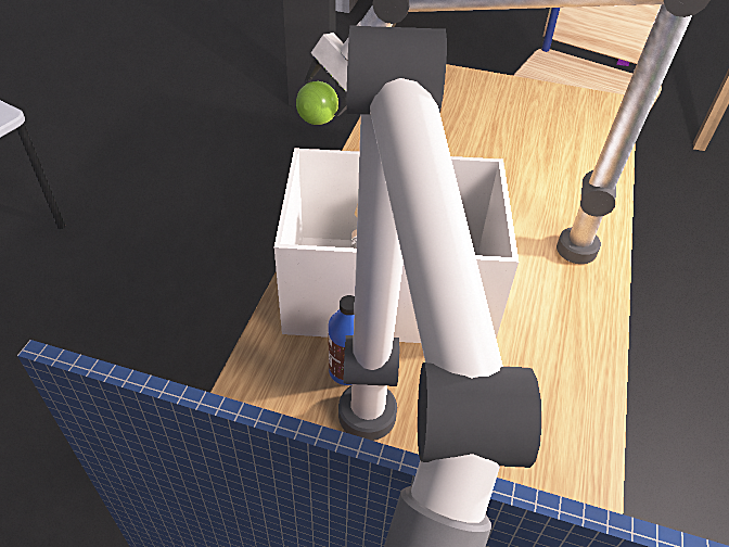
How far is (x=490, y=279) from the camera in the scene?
1.056 metres

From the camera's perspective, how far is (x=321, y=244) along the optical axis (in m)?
1.344

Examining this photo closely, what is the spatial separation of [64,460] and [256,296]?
0.729 m

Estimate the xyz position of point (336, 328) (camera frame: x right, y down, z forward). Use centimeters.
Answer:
(-4.3, 8.6, 102.8)

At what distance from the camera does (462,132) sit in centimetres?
163.5

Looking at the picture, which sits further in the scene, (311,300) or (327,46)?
(327,46)

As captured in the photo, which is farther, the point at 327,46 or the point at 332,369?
the point at 327,46

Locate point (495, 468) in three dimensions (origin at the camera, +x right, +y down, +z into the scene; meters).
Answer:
(0.092, 0.137, 0.468)

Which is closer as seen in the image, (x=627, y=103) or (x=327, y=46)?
(x=627, y=103)

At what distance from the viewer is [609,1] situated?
0.993 m

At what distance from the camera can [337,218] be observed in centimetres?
131.5

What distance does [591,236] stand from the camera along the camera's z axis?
1.299 meters

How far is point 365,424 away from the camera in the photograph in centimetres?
102.8

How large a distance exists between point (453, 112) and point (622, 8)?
0.838 meters

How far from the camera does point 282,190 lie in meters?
2.478

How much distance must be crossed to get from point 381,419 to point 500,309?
0.892ft

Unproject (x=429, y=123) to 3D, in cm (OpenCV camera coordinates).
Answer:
(5.0, -11.7, 51.7)

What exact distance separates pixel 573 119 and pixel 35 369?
4.734ft

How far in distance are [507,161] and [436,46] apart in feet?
3.541

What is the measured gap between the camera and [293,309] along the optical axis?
3.726 feet

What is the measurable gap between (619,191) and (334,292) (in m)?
0.771
